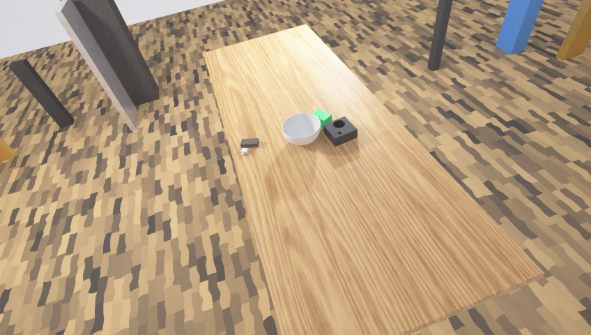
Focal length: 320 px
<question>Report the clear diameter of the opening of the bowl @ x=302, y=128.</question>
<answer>0.127 m</answer>
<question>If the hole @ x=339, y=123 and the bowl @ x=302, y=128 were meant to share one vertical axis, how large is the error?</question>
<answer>0.128 m</answer>
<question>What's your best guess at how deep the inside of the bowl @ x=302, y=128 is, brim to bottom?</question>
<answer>0.059 m</answer>
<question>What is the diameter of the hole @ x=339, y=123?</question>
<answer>0.041 m</answer>
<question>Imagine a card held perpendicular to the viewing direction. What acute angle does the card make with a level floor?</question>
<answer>44 deg</answer>
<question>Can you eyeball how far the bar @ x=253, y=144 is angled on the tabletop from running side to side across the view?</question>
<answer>5 deg</answer>
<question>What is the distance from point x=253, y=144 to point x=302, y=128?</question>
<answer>0.182 m</answer>
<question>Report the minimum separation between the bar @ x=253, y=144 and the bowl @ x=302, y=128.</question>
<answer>0.095 m</answer>
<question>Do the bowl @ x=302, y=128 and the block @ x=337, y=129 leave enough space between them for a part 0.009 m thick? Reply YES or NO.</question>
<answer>YES</answer>
